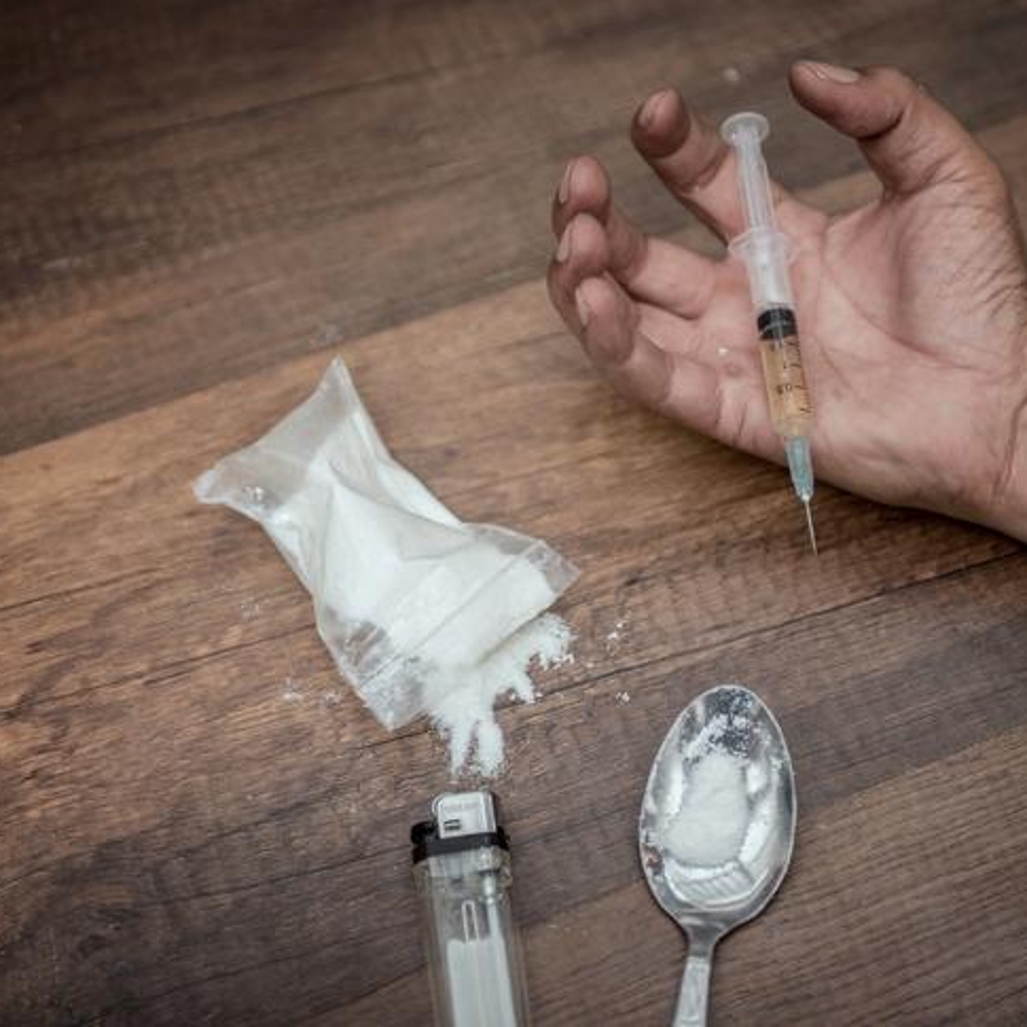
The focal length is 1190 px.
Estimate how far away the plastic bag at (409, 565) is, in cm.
33.9
